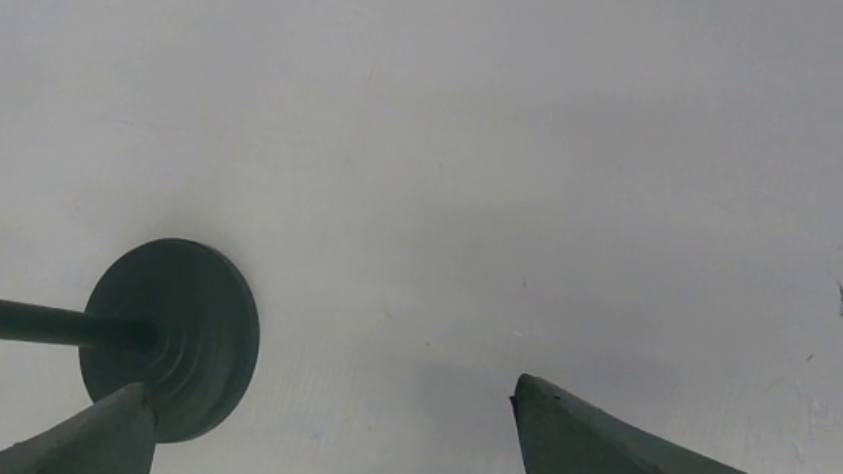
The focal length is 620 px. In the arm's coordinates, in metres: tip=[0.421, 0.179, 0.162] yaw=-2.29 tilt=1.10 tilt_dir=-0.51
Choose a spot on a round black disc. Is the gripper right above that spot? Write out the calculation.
Round black disc: at (176, 284)
Where the gripper would land: (462, 412)
Gap right in the image ≈ -0.146 m
Gap up in the image ≈ 0.068 m
Image right, in the arm's axes = (cos(yaw), sin(yaw)) = (cos(-2.29), sin(-2.29)) = (-0.659, -0.752)
Image up, in the arm's axes = (-sin(yaw), cos(yaw)) = (0.752, -0.659)
Move = gap right × image right + gap up × image up = -0.146 × (-0.659, -0.752) + 0.068 × (0.752, -0.659) = (0.147, 0.065) m
Goal = tip + move = (0.421, 0.179) + (0.147, 0.065) = (0.568, 0.244) m
Distance to move = √(0.147² + 0.065²) = 0.161 m
Lined up (within 0.02 m)? 0.161 ≥ 0.02, so no
